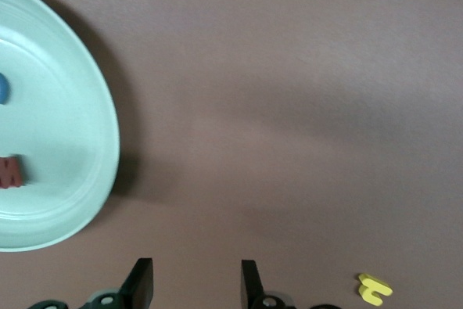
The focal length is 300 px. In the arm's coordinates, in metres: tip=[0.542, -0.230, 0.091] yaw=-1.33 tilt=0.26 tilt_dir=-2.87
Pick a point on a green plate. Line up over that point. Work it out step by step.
Green plate: at (55, 123)
Going straight down, the gripper lands at: (201, 204)
Error right in the picture ≈ -0.106 m
Error up in the picture ≈ 0.073 m
Picture right, in the arm's axes = (cos(yaw), sin(yaw)) = (cos(-1.33), sin(-1.33)) = (0.238, -0.971)
Picture up, in the arm's axes = (-sin(yaw), cos(yaw)) = (0.971, 0.238)
Move = error right · picture right + error up · picture up = -0.106 · (0.238, -0.971) + 0.073 · (0.971, 0.238) = (0.046, 0.120) m
New position = tip + move = (0.542, -0.230) + (0.046, 0.120) = (0.588, -0.110) m
Distance to move = √(0.046² + 0.120²) = 0.129 m
Lined up before the move (within 0.02 m)? 0.129 ≥ 0.02, so no
